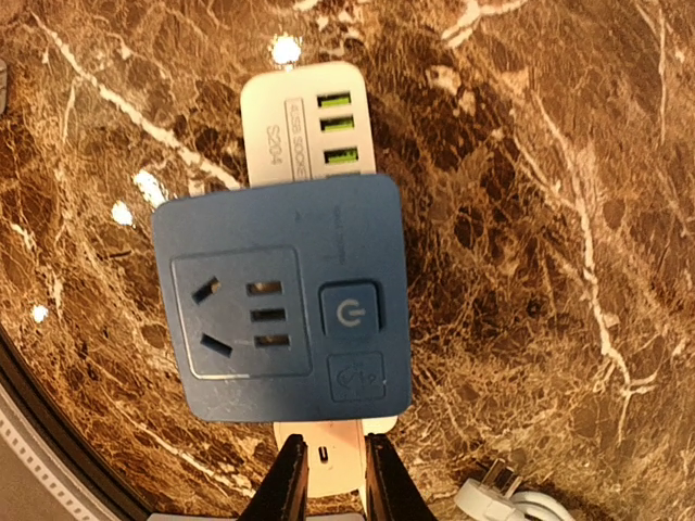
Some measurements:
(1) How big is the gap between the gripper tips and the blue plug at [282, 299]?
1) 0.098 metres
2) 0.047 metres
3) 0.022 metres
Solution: 2
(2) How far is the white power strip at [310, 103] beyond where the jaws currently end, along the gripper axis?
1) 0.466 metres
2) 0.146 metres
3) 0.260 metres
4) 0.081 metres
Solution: 4
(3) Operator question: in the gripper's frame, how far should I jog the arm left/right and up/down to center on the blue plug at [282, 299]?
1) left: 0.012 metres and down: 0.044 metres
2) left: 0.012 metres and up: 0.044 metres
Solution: 2
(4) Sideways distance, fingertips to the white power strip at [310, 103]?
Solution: left: 0.011 metres
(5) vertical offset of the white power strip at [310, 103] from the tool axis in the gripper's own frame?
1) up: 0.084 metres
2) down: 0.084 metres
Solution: 1
